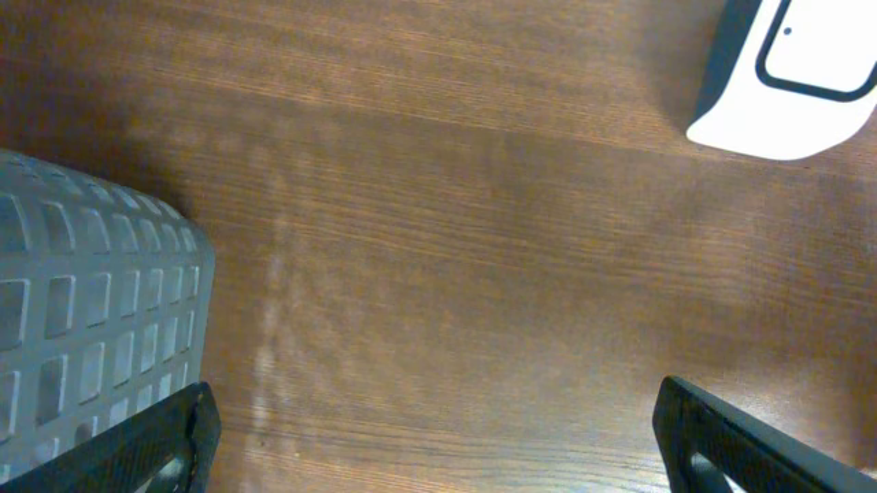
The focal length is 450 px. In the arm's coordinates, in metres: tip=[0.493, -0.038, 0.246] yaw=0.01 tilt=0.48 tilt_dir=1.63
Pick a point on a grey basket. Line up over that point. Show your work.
Grey basket: at (107, 259)
Going straight down, the gripper lands at: (448, 298)
Offset right in the picture ≈ -0.161 m
Offset up in the picture ≈ 0.030 m
Picture right, in the arm's axes = (cos(yaw), sin(yaw)) = (cos(0.01), sin(0.01)) = (1.000, 0.010)
Picture up, in the arm's axes = (-sin(yaw), cos(yaw)) = (-0.010, 1.000)
Move = offset right · picture right + offset up · picture up = -0.161 · (1.000, 0.010) + 0.030 · (-0.010, 1.000) = (-0.161, 0.028) m
Goal = tip + move = (0.493, -0.038) + (-0.161, 0.028) = (0.332, -0.010) m
Distance to move = √((-0.161)² + 0.028²) = 0.163 m
Lined up before moving (within 0.02 m)? 0.163 ≥ 0.02, so no
